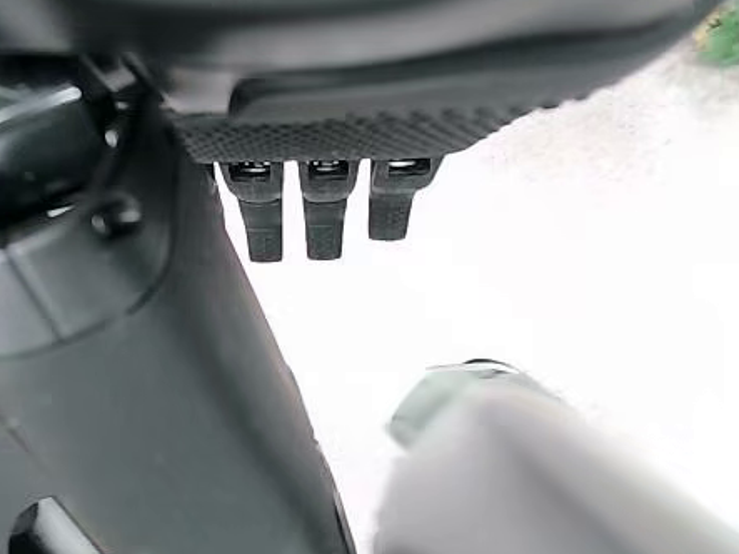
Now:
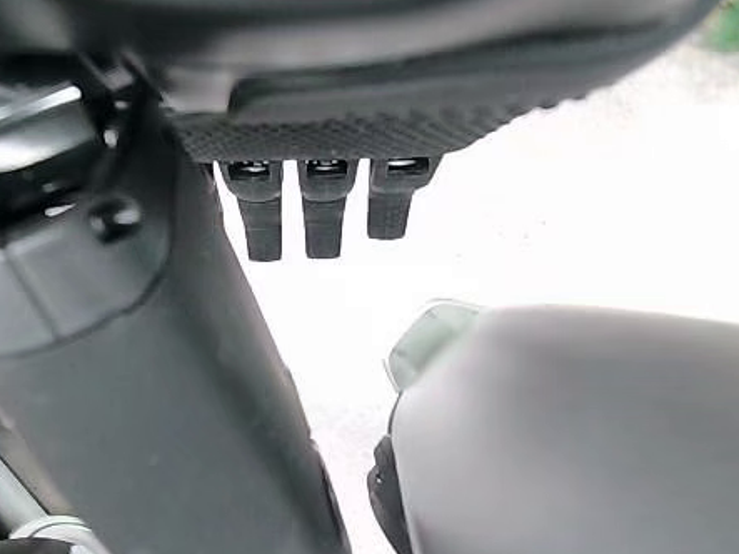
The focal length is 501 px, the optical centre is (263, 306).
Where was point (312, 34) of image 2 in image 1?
on the gripper
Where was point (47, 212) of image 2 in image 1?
on the gripper
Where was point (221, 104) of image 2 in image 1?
on the gripper
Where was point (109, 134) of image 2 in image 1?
on the gripper
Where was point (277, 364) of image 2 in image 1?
on the gripper
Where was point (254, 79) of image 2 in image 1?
on the gripper
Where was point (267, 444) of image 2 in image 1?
on the gripper
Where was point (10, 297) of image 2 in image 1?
on the gripper
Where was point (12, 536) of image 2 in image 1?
out of view
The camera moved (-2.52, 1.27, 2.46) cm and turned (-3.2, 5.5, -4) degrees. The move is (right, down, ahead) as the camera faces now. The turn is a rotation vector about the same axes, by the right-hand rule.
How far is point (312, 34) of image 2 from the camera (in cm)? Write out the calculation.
Same point in image 1: it moves with the camera, so can't triangulate
Depth ≈ 4.6 cm
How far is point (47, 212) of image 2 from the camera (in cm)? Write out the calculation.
Same point in image 1: it moves with the camera, so can't triangulate
Depth ≈ 5.1 cm
